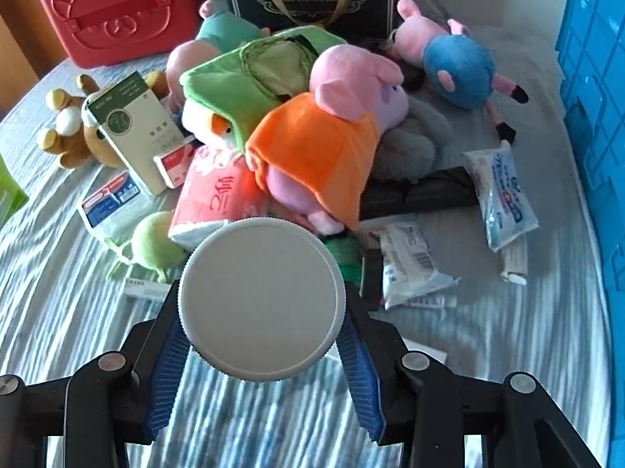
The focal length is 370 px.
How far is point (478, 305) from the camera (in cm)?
32.0
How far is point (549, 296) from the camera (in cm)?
30.3
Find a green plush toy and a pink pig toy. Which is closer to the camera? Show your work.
Green plush toy: pixel (152, 250), depth ≈ 35.9 cm
Pink pig toy: pixel (309, 152), depth ≈ 28.8 cm
Compare the depths: 28.8 < 35.9
Closer: pink pig toy
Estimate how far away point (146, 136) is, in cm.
41.3
